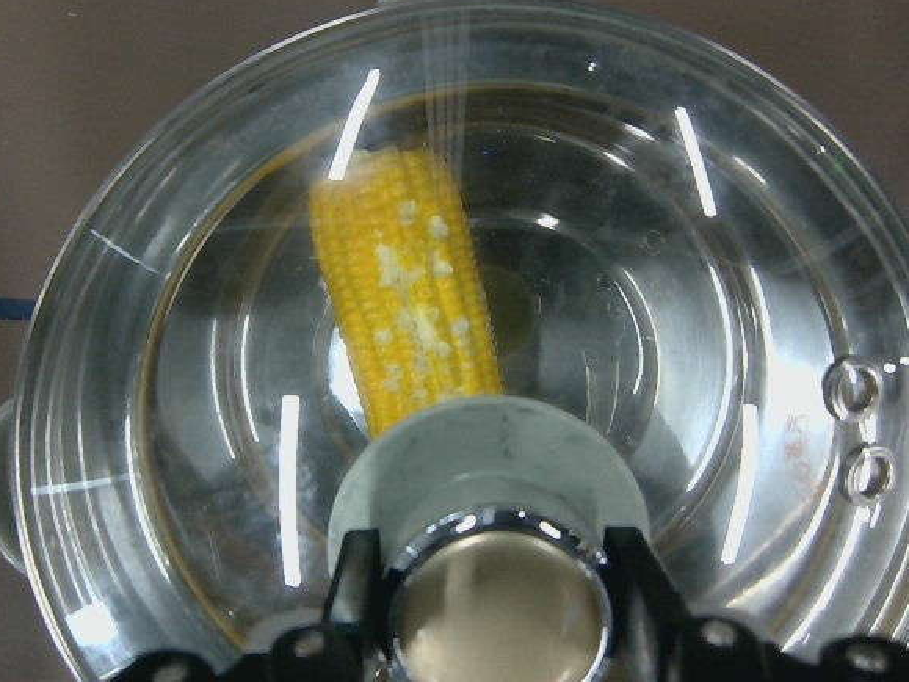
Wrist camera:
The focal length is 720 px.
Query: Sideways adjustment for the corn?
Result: 2.3 cm left
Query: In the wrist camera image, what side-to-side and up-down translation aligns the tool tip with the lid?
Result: 8.6 cm right / 4.3 cm up
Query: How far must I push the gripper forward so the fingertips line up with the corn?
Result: 7.5 cm
